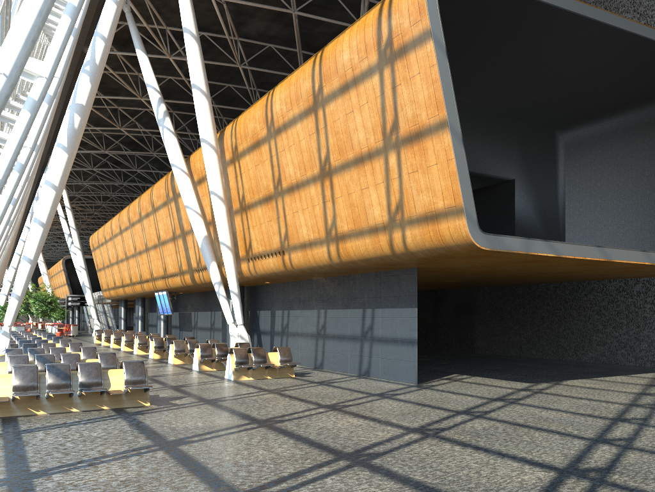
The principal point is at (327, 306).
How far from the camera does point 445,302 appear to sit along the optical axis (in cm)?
2900

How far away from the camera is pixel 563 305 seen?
75.5ft

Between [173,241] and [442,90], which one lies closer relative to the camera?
[442,90]

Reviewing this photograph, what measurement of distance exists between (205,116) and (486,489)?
15776mm

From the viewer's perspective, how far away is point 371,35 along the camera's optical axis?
11516 mm

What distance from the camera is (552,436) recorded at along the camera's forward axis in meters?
8.31

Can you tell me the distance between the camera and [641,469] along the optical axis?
21.4 feet

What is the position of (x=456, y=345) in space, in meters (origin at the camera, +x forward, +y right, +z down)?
(28.29, 6.46, 1.92)

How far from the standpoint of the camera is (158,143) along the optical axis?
52.6 metres

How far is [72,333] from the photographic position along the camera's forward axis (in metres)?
46.9

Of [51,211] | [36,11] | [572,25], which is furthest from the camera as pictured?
[51,211]

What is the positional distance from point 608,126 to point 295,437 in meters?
17.5

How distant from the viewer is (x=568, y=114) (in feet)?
63.7

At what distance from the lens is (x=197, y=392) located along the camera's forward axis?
13.0 metres

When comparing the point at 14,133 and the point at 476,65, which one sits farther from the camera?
the point at 476,65

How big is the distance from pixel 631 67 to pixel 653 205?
4.92m

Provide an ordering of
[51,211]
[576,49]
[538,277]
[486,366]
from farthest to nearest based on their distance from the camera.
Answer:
[486,366]
[538,277]
[51,211]
[576,49]

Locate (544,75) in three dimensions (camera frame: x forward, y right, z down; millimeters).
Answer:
(15826, 6094, -6484)

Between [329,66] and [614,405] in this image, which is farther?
[329,66]

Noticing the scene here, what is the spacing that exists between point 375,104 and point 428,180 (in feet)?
7.17

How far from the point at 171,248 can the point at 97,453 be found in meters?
20.4

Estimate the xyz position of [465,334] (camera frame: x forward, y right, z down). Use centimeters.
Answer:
(2776, 679, 135)

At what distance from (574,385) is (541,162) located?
9648 mm
